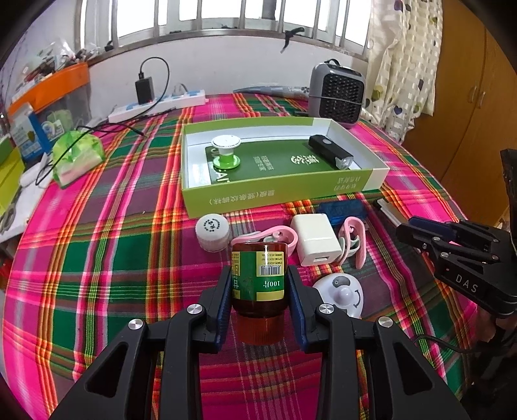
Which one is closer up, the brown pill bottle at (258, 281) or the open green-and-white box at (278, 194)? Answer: The brown pill bottle.
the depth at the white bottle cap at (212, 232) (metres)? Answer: Around 0.147 meters.
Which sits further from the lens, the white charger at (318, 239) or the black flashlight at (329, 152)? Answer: The black flashlight.
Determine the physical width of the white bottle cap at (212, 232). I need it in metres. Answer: Around 0.026 meters.
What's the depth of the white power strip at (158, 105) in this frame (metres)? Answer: Around 0.367 meters.
